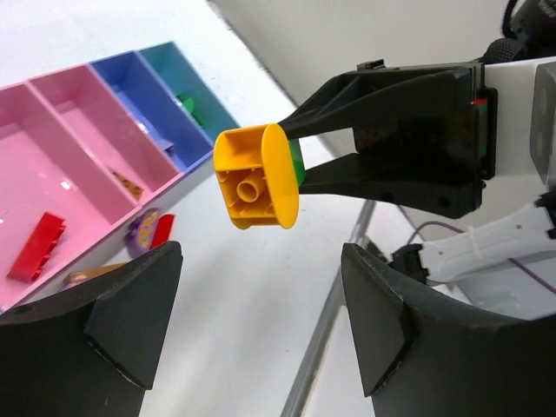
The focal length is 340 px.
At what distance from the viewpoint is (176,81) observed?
1.734 ft

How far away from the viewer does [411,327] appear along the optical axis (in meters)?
0.073

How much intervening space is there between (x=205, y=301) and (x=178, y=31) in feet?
1.603

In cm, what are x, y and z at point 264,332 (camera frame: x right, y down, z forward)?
(-1.0, 17.5, 49.5)

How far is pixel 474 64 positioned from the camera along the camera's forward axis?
165 mm

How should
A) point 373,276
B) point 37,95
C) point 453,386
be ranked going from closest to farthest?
point 453,386
point 373,276
point 37,95

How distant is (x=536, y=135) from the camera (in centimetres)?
15.2

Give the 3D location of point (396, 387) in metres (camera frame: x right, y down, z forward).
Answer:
(0.031, 0.043, 0.083)

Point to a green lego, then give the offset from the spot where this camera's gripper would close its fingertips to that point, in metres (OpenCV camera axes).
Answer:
(185, 105), offset (-0.119, -0.171, 0.343)

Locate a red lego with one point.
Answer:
(36, 245)

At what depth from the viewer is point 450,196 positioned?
18.4cm

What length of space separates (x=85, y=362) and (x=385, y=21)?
0.794 meters

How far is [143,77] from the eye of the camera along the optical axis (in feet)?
1.499

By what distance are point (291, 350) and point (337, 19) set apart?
2.184 ft

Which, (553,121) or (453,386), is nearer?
(453,386)

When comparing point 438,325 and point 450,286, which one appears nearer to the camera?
point 438,325

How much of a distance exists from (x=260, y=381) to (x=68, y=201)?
0.332 metres

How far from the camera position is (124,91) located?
1.592 feet

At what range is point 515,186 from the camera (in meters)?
0.765
